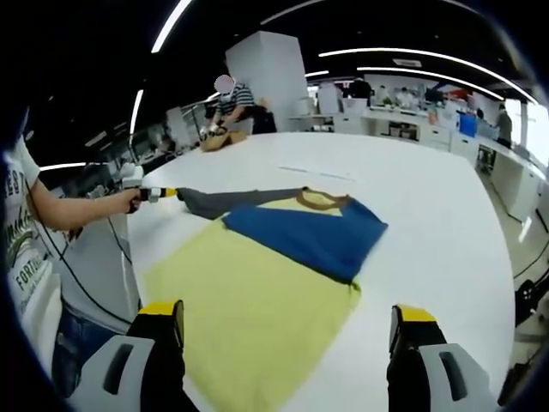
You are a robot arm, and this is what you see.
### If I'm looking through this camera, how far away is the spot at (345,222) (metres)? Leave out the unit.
0.330

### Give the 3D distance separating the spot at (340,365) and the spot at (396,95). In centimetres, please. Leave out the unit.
646.8

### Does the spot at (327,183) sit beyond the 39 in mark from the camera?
no

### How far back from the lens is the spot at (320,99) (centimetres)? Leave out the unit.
209.1

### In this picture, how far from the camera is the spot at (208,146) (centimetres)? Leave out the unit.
126.4

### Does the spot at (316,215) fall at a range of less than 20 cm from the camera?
no

